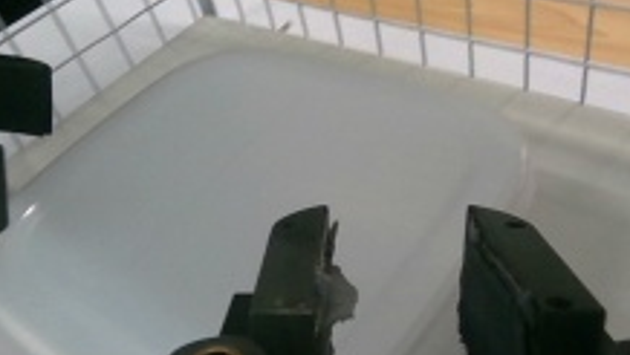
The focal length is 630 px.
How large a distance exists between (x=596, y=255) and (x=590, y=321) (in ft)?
0.48

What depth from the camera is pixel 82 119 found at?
32.8 cm

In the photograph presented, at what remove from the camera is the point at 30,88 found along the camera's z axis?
20.5 centimetres

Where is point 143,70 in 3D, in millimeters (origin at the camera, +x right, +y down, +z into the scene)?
(-94, -58, 356)

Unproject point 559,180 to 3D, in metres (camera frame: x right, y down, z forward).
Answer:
(0.088, 0.001, 0.223)

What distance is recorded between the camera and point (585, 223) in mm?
206

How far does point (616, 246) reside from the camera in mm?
196

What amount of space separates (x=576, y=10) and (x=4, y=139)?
328 millimetres

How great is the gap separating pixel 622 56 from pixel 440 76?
0.361 feet

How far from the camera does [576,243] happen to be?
0.20m

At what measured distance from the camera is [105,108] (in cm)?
33.3

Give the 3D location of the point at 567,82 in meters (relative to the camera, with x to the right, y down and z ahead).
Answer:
(0.114, -0.043, 0.282)

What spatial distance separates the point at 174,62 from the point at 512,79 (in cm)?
18.2

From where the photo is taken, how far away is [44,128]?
21.3cm

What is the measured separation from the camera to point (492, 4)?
379 millimetres

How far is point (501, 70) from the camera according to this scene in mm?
297

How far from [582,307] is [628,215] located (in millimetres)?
161
